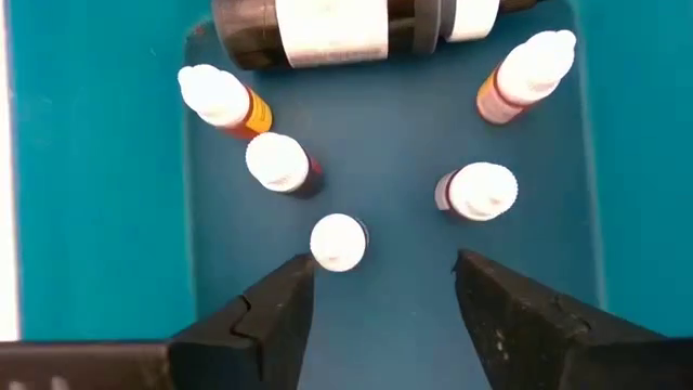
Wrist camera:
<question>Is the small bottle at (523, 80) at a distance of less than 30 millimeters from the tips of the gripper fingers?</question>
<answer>No</answer>
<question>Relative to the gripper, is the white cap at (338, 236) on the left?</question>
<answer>Yes</answer>
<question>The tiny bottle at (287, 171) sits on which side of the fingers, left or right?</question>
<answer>left</answer>
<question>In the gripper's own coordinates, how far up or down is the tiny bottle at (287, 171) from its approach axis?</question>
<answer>Up 25 millimeters</answer>
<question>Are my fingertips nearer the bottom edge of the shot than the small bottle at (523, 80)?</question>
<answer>Yes</answer>
